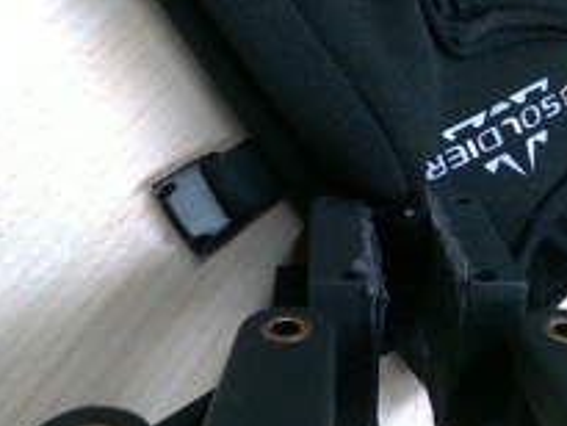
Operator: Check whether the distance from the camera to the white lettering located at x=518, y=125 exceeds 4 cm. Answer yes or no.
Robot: yes
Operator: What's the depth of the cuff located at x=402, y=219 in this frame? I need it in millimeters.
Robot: 90 mm
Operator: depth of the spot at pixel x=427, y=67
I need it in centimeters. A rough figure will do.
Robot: 9 cm
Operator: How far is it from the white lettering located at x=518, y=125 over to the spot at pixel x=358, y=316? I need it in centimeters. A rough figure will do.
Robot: 5 cm
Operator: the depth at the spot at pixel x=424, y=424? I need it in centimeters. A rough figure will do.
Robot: 12 cm
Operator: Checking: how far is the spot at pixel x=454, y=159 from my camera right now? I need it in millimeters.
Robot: 95 mm
